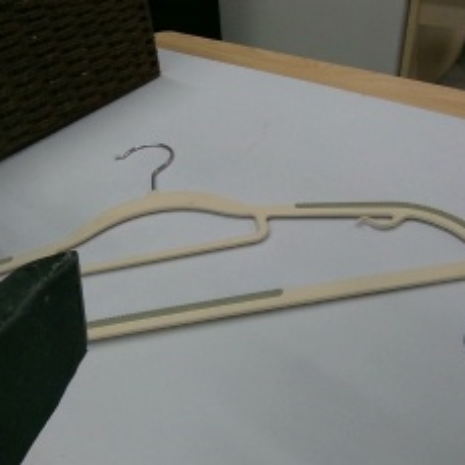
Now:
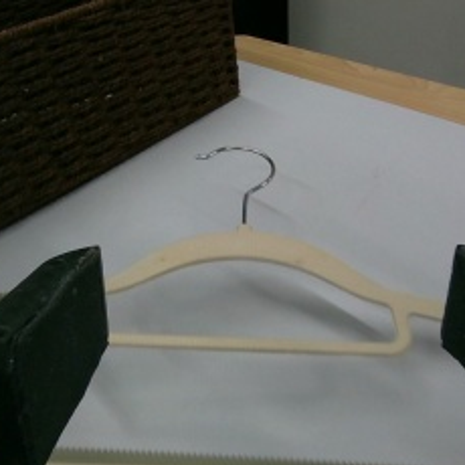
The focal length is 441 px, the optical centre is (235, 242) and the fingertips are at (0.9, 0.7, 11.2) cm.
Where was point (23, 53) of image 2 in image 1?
out of view
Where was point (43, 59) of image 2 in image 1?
out of view
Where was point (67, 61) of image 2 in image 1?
[6, 38]
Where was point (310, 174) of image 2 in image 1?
[214, 130]
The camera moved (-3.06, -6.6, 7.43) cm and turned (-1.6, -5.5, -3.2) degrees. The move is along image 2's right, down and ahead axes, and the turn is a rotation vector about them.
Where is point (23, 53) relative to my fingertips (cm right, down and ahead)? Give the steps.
Same point in image 1: out of view, so can't triangulate
Depth by eye ≈ 28.5 cm
Right of the camera ≈ -13.9 cm
Down from the camera ≈ -12.3 cm
Offset = (right, down, depth) − fingertips = (-13.9, -12.3, 28.5) − (0.9, 0.7, 11.2) = (-14.8, -13.0, 17.3) cm
Between the fingers? no
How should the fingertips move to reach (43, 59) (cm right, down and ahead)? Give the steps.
Same point in image 1: out of view, so can't triangulate
Depth by eye ≈ 29.4 cm
Right of the camera = (x − centre x) × depth ÷ focal length = (43 − 235) × 29.4 ÷ 441 = -12.8 cm
Down from the camera = (y − centre y) × depth ÷ focal length = (59 − 242) × 29.4 ÷ 441 = -12.2 cm
Offset = (right, down, depth) − fingertips = (-12.8, -12.2, 29.4) − (0.9, 0.7, 11.2) = (-13.7, -12.9, 18.2) cm
Between the fingers? no
